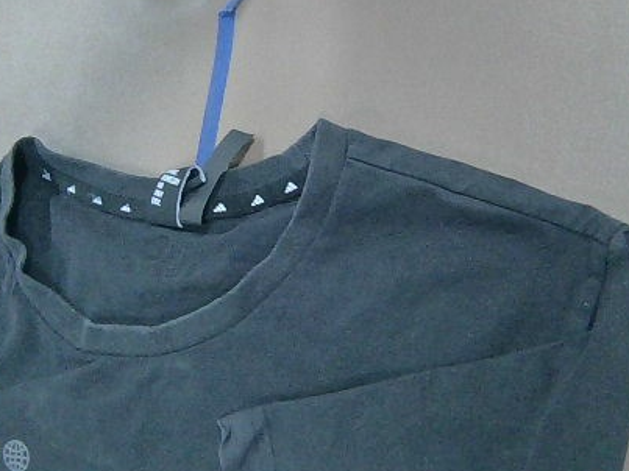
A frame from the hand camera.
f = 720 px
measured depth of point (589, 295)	29cm
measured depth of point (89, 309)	38cm
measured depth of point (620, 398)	27cm
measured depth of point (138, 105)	41cm
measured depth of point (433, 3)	35cm
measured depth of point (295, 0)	38cm
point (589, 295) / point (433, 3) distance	16cm
